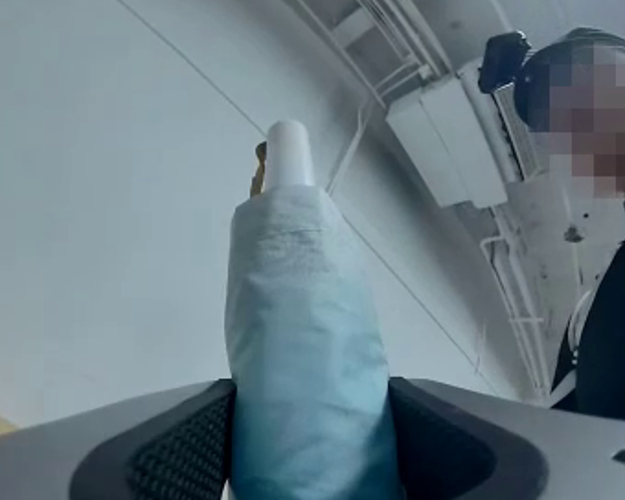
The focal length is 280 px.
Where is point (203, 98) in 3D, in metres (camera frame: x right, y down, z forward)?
(-0.466, -0.647, 1.047)

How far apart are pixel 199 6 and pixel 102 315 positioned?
149.3 centimetres

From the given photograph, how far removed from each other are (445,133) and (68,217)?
6.437 ft

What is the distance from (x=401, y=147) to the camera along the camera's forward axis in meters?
2.166

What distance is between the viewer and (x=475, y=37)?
144.3 cm

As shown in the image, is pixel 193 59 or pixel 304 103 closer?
pixel 193 59

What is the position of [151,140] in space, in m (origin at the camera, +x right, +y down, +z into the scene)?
(-0.585, -0.397, 0.885)

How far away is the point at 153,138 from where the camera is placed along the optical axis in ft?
2.919

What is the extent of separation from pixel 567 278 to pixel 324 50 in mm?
4296

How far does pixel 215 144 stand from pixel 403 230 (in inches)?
55.68

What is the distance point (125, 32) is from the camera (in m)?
0.835

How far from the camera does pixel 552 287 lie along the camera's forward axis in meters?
3.438

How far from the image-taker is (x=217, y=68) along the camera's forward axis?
1.112 meters

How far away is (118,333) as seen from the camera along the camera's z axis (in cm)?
71.8

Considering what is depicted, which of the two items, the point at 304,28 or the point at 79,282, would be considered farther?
the point at 304,28

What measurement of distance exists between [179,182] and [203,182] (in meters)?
0.094

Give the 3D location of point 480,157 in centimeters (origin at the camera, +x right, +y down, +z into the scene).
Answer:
(111.9, -61.2, 163.3)

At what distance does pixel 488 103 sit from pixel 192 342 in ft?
6.507

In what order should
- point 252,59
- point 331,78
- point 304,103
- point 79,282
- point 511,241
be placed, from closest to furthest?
point 79,282, point 252,59, point 304,103, point 331,78, point 511,241

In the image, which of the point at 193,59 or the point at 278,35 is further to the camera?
the point at 278,35

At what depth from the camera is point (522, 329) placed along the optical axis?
2.941m

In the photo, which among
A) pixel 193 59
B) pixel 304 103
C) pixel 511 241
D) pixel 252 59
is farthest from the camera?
pixel 511 241

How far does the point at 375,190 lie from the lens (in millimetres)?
1795
